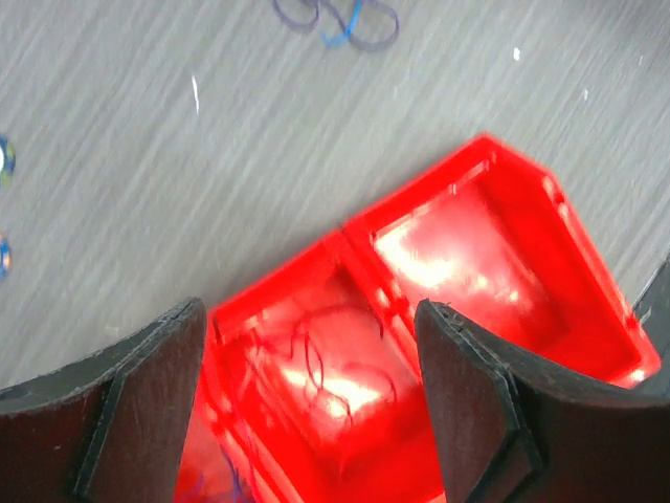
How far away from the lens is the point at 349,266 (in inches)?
11.20

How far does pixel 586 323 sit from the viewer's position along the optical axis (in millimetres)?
318

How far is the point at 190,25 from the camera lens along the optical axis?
32.4 cm

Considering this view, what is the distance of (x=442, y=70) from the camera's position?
339mm

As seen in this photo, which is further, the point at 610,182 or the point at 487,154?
the point at 610,182

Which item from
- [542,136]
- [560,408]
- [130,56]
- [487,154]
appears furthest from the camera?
[542,136]

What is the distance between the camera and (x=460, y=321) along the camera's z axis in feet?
0.391

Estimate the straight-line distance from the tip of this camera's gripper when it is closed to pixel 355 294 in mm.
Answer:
196

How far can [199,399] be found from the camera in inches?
10.48

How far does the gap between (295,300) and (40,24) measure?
0.889 feet

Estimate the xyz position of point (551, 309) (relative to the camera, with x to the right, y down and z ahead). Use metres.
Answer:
(0.167, 0.045, 0.351)

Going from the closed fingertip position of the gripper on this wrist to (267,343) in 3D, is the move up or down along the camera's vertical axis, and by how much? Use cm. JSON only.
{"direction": "down", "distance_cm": 5.0}

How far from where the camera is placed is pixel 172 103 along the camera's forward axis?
1.074 ft

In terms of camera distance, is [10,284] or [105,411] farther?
[10,284]

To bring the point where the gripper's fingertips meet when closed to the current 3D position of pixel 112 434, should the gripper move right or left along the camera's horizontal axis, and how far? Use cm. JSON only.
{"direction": "left", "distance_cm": 3.3}

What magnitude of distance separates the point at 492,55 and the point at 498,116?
0.151 ft

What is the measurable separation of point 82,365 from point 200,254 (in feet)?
0.828

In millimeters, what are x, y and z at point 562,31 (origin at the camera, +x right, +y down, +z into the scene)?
(172, -166, 343)

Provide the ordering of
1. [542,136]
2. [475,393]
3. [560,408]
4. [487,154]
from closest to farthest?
[560,408]
[475,393]
[487,154]
[542,136]

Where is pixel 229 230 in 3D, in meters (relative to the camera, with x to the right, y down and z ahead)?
(-0.079, -0.016, 0.337)

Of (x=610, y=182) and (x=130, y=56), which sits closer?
(x=130, y=56)

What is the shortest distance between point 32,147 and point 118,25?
10.8cm

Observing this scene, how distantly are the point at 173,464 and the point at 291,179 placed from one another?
249 mm

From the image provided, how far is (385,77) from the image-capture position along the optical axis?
33.6 cm

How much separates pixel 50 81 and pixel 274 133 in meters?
0.166

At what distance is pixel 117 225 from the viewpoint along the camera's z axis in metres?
0.331

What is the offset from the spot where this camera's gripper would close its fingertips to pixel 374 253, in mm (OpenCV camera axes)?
(31, -18, 135)
